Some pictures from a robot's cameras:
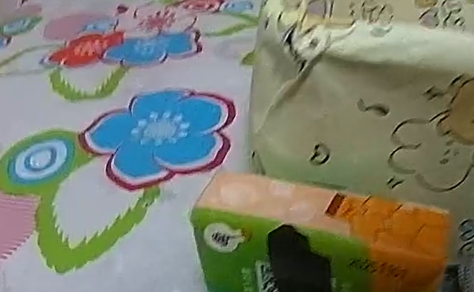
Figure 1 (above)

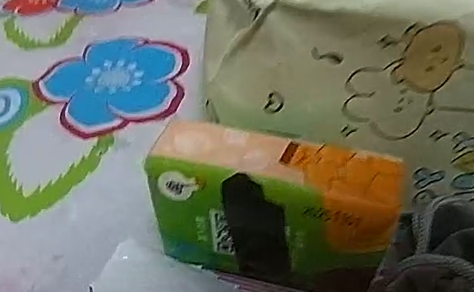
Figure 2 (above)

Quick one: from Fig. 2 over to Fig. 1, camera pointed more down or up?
up
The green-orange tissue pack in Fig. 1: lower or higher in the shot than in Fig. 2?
lower
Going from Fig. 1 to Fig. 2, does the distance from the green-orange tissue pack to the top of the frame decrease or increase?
decrease
